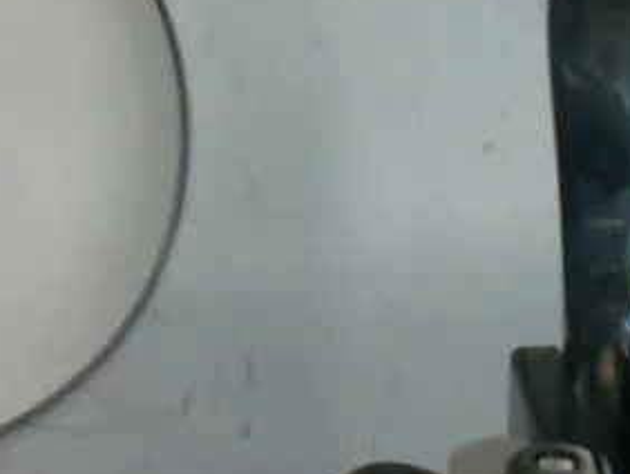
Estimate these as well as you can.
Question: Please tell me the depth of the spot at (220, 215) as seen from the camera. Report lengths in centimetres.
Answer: approximately 38.9 cm

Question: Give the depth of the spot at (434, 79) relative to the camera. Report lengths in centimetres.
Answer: approximately 37.9 cm

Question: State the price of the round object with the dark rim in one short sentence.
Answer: I can't tell its price from the photo.

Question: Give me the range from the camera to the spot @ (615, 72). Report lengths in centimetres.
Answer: approximately 16.4 cm

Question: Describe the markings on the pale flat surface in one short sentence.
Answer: It has a few small, dark smudges and specks scattered across it.

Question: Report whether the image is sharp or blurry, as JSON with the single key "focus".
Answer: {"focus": "blurry"}

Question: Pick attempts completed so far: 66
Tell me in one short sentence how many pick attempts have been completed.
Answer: 66 pick attempts have been completed so far.

